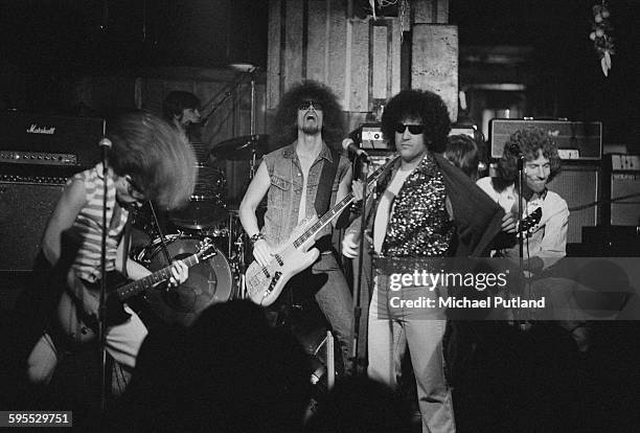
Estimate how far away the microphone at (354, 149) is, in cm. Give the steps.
Edge pixels: (344, 139), (368, 162)
Real span parallel to the image plane ≈ 18.9 cm
Span in pixels = √((368 − 344)² + (162 − 139)²) = 33 px
Focal length ≈ 690 px
Distance = focal length × real span / span in pixels = 690 × 18.9 / 33 = 395.2 cm
